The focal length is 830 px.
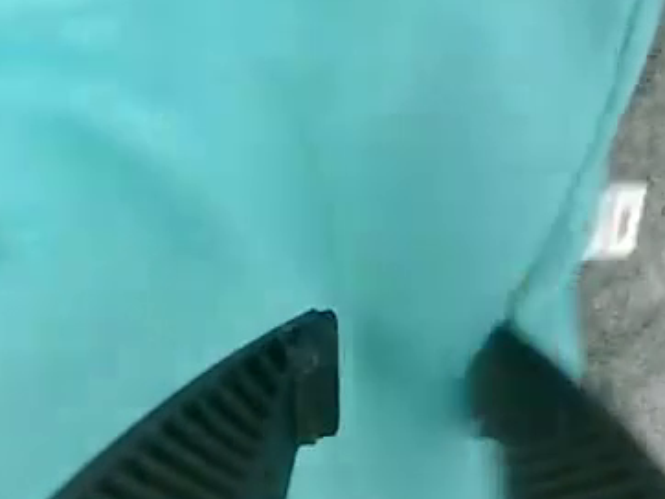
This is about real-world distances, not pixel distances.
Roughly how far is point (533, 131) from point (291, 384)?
0.214 feet

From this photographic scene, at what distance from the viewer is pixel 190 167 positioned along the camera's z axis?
0.153 meters

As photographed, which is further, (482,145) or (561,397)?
(482,145)

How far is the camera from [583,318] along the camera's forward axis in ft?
0.544

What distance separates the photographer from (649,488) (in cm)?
9.1

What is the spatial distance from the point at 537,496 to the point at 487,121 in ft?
0.248

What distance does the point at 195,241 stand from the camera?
0.156 meters

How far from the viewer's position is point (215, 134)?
15.1cm

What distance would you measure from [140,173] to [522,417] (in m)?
0.083

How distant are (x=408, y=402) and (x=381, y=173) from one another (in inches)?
1.70

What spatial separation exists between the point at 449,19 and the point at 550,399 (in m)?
0.070

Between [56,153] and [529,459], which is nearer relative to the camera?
[529,459]

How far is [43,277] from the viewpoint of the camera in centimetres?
15.8

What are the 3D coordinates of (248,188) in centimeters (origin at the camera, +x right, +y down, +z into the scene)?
(-1.5, -1.1, 15.4)

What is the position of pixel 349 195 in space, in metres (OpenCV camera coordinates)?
(0.003, -0.010, 0.153)

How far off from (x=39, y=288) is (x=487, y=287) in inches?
3.24

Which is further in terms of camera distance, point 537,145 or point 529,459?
point 537,145

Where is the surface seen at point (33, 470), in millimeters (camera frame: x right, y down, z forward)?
(-56, 42, 166)

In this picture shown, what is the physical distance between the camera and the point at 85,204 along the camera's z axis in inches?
6.11

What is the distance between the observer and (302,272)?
0.514 ft

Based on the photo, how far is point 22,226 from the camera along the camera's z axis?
6.12 inches
